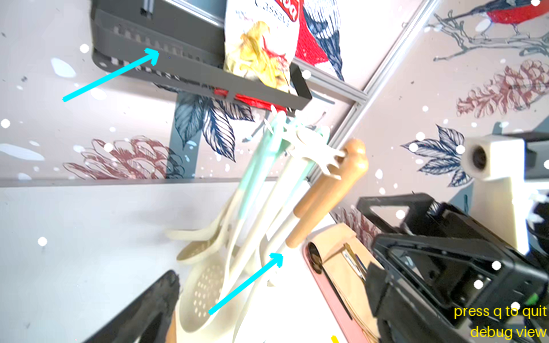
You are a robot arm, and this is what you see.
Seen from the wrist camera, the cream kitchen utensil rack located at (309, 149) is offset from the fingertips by 3.2 centimetres right.
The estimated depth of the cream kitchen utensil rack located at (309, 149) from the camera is 17.3 centimetres.
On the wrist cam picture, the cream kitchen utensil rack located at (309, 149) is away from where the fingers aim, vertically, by 2.4 centimetres up.
